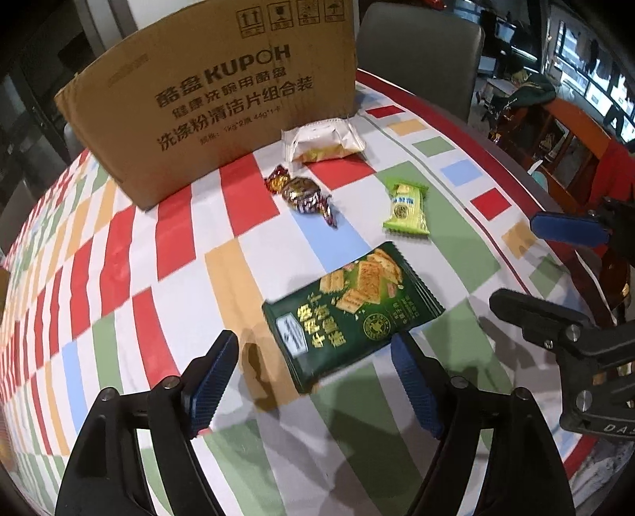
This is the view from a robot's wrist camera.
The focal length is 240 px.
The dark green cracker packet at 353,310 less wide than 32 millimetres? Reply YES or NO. NO
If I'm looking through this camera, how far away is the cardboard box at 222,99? 141 millimetres
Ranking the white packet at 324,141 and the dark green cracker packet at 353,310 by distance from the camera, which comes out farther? The white packet
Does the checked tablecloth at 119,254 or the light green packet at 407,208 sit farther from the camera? The checked tablecloth
